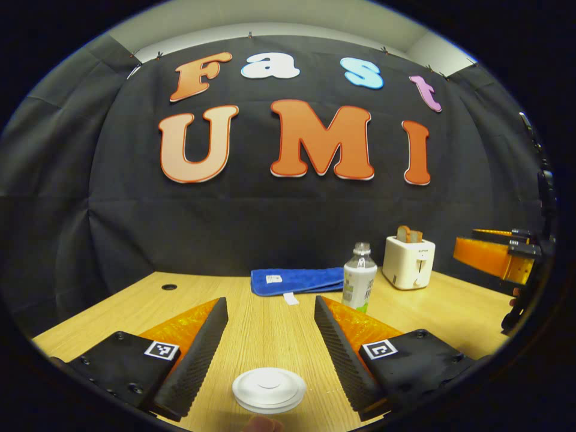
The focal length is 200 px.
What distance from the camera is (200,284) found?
0.63 m

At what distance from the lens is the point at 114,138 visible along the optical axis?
1.660ft

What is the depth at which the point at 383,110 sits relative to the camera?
2.033 feet

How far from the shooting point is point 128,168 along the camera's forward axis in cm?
56.3

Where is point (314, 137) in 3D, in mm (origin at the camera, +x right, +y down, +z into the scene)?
(98, -308, 615)

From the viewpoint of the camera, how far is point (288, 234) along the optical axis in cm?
67.8

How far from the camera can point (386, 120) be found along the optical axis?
62.2cm

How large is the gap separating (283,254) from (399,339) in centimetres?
63.8

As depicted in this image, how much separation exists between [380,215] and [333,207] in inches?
7.40

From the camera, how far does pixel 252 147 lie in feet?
2.05

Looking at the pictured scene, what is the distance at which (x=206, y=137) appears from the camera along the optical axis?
61.3 cm

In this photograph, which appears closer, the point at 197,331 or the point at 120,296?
the point at 197,331

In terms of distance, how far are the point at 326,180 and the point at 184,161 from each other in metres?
0.53

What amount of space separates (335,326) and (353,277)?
228mm

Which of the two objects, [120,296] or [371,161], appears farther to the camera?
[371,161]

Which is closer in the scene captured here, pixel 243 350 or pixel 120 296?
pixel 243 350

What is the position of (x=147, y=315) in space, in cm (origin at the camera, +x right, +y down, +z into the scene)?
(-36.3, 30.5, 34.2)
